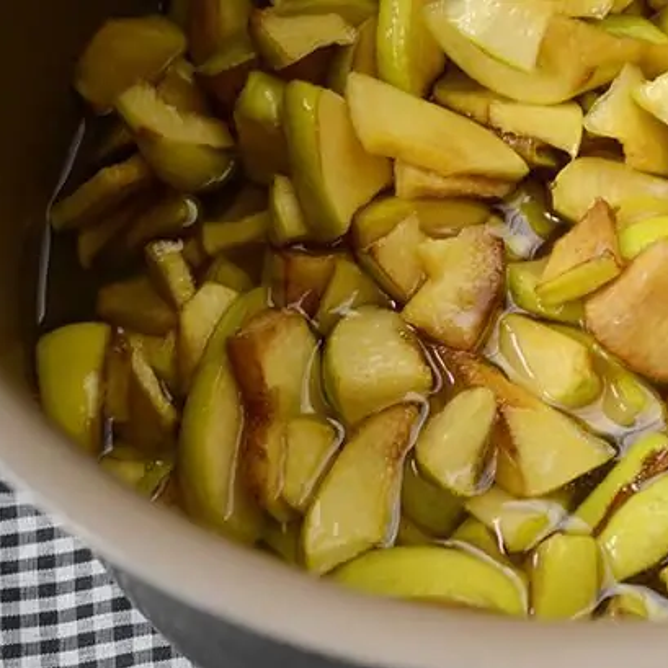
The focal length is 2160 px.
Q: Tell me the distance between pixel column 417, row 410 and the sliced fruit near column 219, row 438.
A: ~5.3 cm
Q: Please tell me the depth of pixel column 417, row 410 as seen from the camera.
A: Approximately 56.5 cm.
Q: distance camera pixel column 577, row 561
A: 53.2 cm.
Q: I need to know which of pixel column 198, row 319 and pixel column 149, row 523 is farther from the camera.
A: Probably pixel column 198, row 319.
